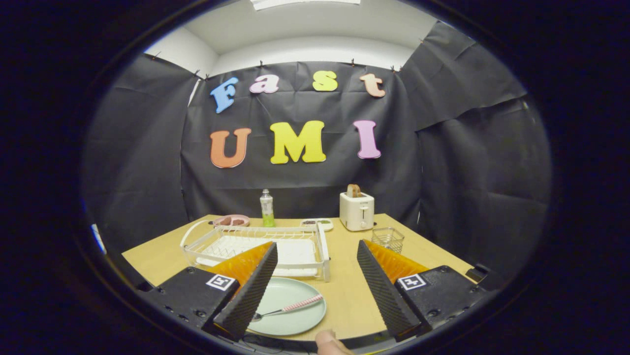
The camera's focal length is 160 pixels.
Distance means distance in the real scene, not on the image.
distance from point (218, 181) to point (371, 125) is roughly 111.5 centimeters
Measured from the camera, point (371, 125) is 97.6 centimeters away.
Along the camera's viewing axis, point (373, 167) is 99.7 centimeters out.
The camera is separated from point (383, 213) by 100.3 centimeters.
The camera's distance to point (232, 121) comes out to 90.3 centimeters.
Between point (232, 121) and point (442, 114), the distance is 135.2 centimeters.
Relative to the camera, point (379, 192) sits at a depth of 100.2 centimeters.
